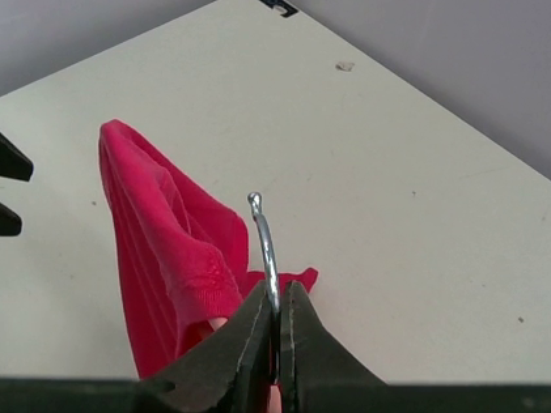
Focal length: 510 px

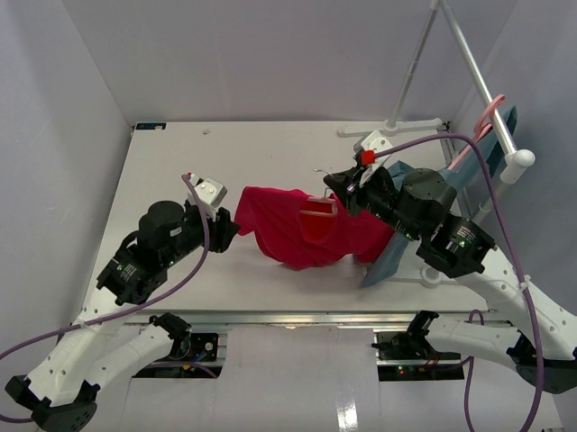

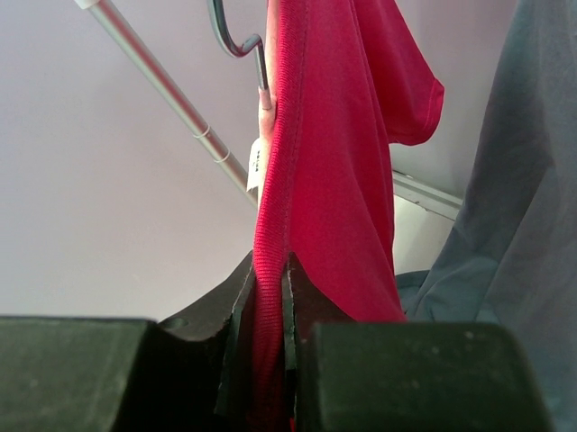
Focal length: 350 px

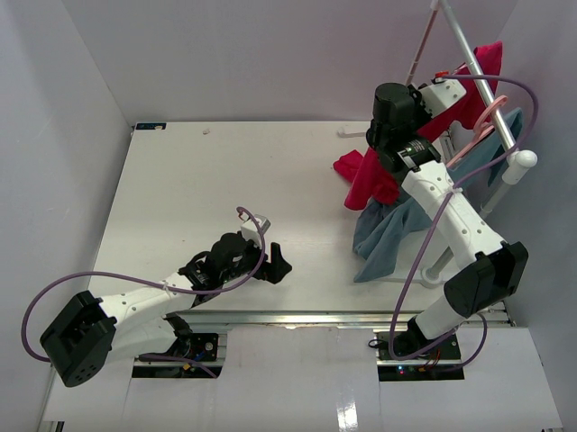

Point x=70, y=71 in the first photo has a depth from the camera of 80.1 centimetres.
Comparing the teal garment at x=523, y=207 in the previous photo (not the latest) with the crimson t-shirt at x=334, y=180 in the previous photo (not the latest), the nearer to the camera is the crimson t-shirt.
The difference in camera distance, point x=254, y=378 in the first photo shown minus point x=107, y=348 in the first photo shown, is -45.9 centimetres.
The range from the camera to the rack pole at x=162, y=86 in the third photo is 34.1 centimetres.
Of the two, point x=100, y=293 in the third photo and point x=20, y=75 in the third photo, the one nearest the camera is point x=20, y=75 in the third photo.
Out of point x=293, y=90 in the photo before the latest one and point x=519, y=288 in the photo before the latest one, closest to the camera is point x=293, y=90 in the photo before the latest one.
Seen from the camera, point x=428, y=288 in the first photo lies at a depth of 59.1 centimetres.
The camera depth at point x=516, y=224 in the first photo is 65.2 centimetres.
